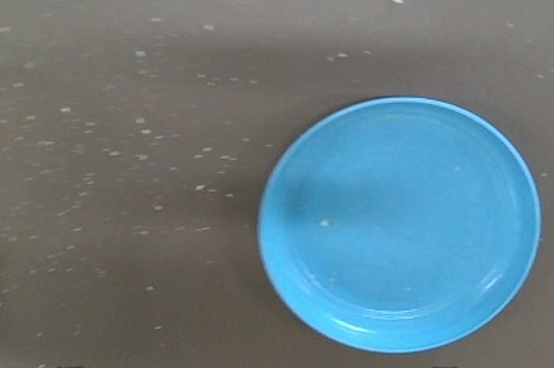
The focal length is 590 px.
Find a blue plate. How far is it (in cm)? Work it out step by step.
Pixel: (402, 213)
Opposite edges: (258, 225), (539, 225)
Size in pixels = 539 − 258 = 281 px
Physical size ≈ 19.9 cm
Depth = focal length × physical size ÷ size in pixels = 590 × 19.9 ÷ 281 = 41.8 cm
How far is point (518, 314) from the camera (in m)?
0.461
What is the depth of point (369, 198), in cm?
42.5
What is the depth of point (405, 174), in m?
0.418
